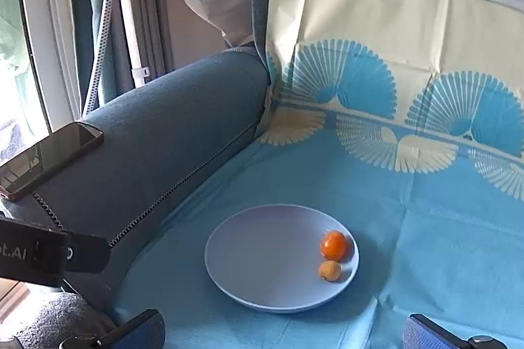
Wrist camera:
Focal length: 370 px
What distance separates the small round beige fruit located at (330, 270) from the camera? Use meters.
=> I'd estimate 0.445 m.
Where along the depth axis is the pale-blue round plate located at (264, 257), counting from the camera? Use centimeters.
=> Somewhere near 48.3 cm.
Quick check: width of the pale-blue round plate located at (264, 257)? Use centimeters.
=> My estimate is 19.5 cm.
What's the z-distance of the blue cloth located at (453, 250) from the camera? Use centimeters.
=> It's about 49.5 cm away.
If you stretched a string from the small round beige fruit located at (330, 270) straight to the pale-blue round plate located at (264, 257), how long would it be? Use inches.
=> They're about 3.6 in apart.
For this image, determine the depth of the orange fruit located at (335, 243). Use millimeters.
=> 471 mm, roughly.
